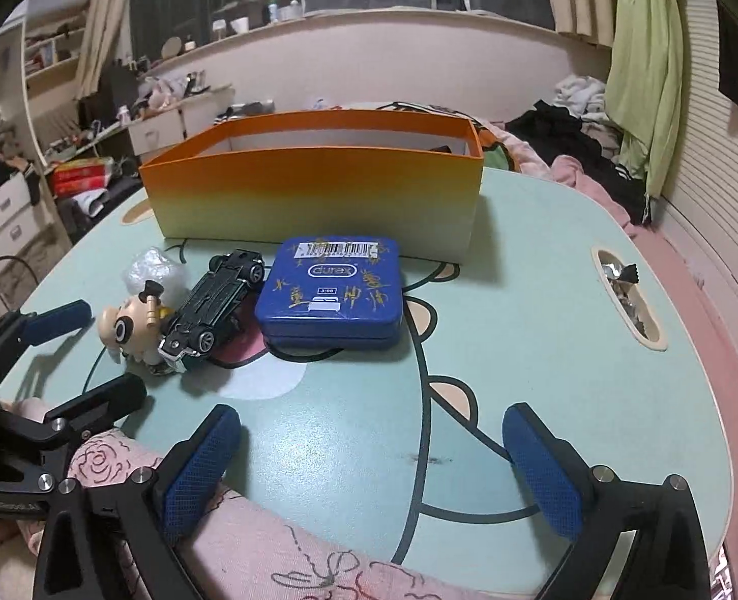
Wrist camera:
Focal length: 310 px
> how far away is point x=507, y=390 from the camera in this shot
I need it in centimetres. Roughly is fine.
12cm
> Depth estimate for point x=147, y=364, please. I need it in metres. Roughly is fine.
0.13m
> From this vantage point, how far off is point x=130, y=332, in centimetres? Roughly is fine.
11cm
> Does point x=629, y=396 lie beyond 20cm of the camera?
No
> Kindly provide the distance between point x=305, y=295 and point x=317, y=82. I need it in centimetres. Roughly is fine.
145cm
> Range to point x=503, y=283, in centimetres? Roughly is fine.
17cm
